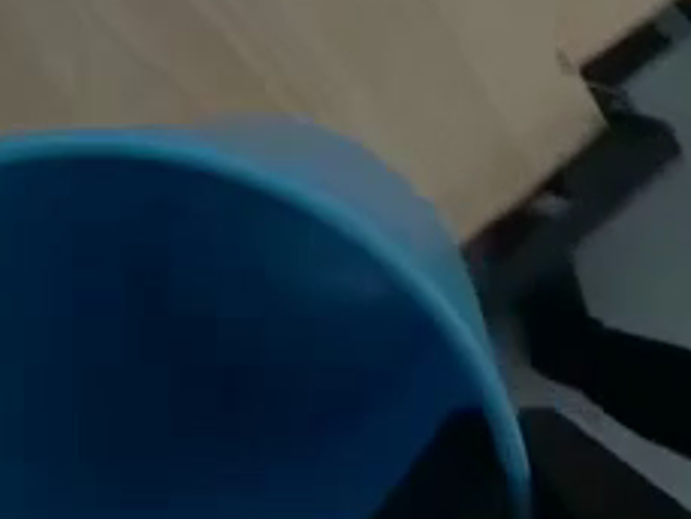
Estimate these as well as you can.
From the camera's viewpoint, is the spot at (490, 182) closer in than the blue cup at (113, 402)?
No
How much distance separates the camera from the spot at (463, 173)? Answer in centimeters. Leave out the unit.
29.2
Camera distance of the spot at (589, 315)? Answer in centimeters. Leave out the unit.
145.4
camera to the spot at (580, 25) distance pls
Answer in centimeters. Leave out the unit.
45.9
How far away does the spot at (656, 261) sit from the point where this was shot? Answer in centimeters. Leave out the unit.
152.6
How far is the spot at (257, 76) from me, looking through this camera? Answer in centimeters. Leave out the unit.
26.3
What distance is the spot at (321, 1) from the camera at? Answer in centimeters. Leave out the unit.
26.3
